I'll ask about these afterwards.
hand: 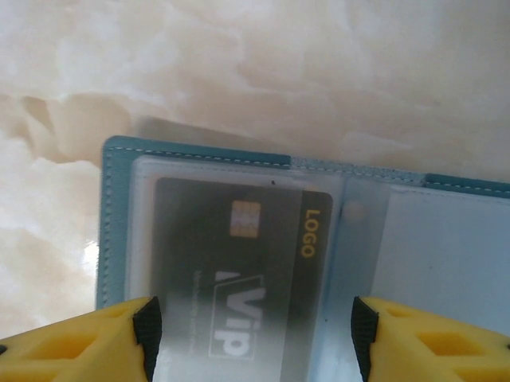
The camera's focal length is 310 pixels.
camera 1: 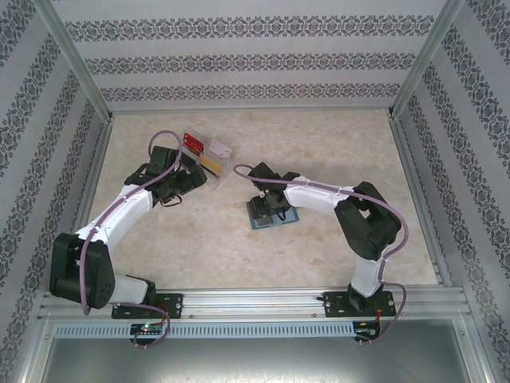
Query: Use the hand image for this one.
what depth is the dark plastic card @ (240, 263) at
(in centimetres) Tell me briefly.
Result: Roughly 9.8 centimetres from the viewpoint.
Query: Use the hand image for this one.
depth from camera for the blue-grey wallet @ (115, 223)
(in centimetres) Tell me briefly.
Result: It's roughly 9.9 centimetres from the lens.
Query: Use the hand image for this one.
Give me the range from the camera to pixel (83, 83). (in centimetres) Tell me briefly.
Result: The depth is 10.5 centimetres.
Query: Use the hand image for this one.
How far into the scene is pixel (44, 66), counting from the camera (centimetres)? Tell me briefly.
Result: Approximately 10.5 centimetres.
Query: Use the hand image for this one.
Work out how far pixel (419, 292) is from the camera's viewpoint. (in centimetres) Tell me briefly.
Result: Roughly 9.6 centimetres from the viewpoint.
